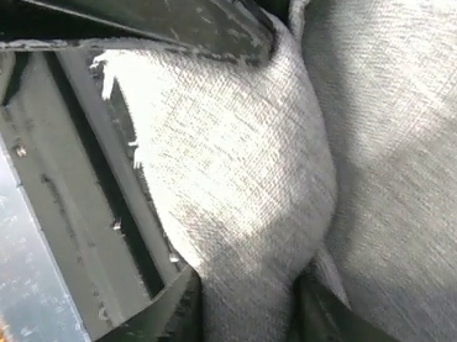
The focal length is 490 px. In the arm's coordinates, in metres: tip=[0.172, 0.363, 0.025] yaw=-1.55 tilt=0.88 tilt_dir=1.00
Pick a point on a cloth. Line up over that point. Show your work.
Cloth: at (435, 142)
Going straight down, the gripper lands at: (289, 259)
Error right in the image ≈ 0.045 m
Error up in the image ≈ 0.048 m
Image right, in the arm's axes = (cos(yaw), sin(yaw)) = (cos(-1.55), sin(-1.55)) = (0.021, -1.000)
Image up, in the arm's axes = (-sin(yaw), cos(yaw)) = (1.000, 0.021)
Move = error right × image right + error up × image up = 0.045 × (0.021, -1.000) + 0.048 × (1.000, 0.021) = (0.049, -0.044) m
Goal = tip + move = (0.172, 0.363) + (0.049, -0.044) = (0.221, 0.319) m
Length of the move = √(0.049² + (-0.044)²) = 0.066 m
Already lined up (within 0.02 m)? 0.066 ≥ 0.02, so no
